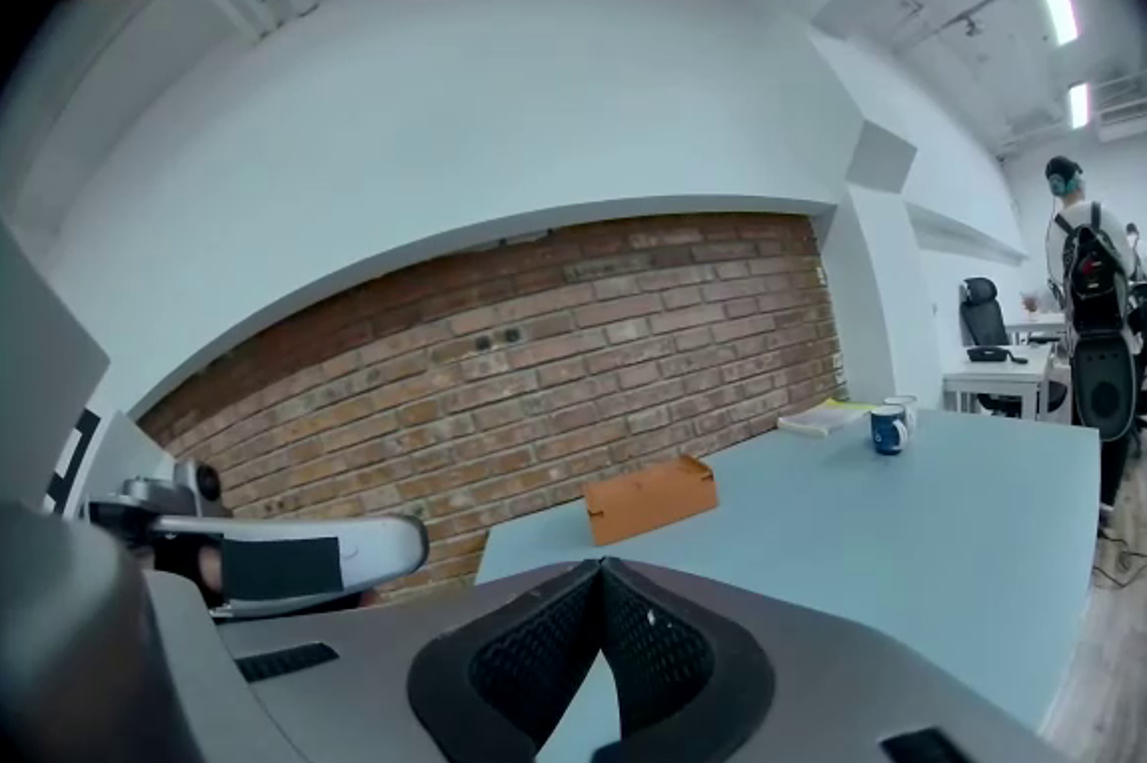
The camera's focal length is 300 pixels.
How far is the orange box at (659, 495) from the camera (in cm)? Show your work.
Physical size ≈ 24.2 cm
Endpoints: (588, 517), (714, 479)
Size in pixels = √((714 - 588)² + (517 - 479)²) = 132 px
Depth = focal length · physical size / size in pixels = 300 · 24.2 / 132 = 55.0 cm
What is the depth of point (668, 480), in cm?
56.5
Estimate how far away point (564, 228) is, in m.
0.698
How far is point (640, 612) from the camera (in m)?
0.079
